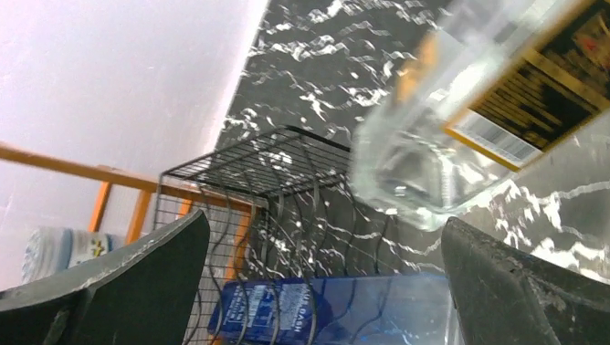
**Question:** Identify whichever of point (392,317) and point (293,342) lies farther from the camera.
**Answer:** Seen from the camera, of point (392,317) and point (293,342) the further one is point (293,342).

**Question:** Verify: point (527,196) has smaller depth from the camera than point (337,229). (Y/N)
**Answer:** Y

**Question:** Point (293,342) and the blue bottle at pixel (350,314): distance? No need to be exact.
**Answer:** Measured in 3D, the distance from point (293,342) to the blue bottle at pixel (350,314) is 58 millimeters.

**Question:** the depth at the blue bottle at pixel (350,314)? No need to be exact.
**Answer:** The camera depth at the blue bottle at pixel (350,314) is 298 millimeters.

**Question:** How much distance separates the camera from point (87,138)? No need to be exact.
**Answer:** From the viewpoint of this photo, point (87,138) is 582 millimeters away.

